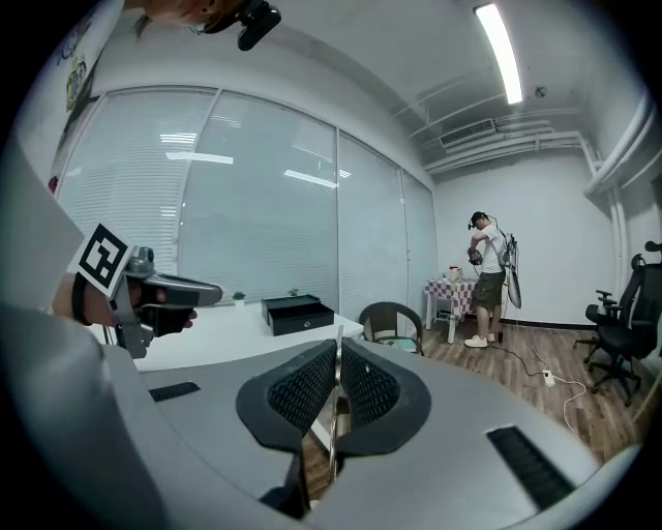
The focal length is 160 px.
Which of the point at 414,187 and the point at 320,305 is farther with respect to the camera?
the point at 414,187

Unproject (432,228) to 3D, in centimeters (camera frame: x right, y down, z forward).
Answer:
(166.1, -59.3, 235.7)

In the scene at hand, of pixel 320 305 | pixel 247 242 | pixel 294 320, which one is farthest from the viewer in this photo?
pixel 247 242

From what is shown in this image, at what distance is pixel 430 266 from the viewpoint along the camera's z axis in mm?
2215

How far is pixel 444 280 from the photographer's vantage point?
71.92 inches

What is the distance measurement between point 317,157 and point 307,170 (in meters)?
0.174

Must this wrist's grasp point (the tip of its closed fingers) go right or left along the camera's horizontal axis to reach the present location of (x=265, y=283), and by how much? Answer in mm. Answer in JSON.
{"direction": "left", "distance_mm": 422}

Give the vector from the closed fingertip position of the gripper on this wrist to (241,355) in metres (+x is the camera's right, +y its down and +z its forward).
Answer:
(-0.229, 0.181, 0.221)

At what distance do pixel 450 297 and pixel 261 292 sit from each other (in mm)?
1918

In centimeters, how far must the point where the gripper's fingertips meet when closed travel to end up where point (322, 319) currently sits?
47.3

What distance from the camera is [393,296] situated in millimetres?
1615

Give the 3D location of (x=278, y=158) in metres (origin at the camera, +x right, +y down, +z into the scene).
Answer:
(-0.405, -0.757, 0.973)

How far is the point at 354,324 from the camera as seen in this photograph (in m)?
0.595

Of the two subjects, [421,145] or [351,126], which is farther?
[421,145]

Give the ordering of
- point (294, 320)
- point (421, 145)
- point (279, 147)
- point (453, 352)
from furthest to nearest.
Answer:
point (421, 145)
point (453, 352)
point (279, 147)
point (294, 320)

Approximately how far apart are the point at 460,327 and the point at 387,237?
1.844 metres

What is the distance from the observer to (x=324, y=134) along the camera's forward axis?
1.202 metres

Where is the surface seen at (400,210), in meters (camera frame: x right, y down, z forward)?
(0.817, -0.650, 1.791)

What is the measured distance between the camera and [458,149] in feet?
5.914

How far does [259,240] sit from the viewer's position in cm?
90.2

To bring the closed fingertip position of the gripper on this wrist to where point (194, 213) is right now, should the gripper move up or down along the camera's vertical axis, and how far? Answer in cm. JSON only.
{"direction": "up", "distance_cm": 33.4}

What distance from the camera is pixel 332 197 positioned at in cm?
121.9

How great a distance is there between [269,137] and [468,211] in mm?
2945

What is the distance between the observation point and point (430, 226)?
7.570 feet

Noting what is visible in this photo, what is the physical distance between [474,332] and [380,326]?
5.418 ft

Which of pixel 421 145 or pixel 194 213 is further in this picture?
pixel 421 145

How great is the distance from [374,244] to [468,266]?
1834 millimetres
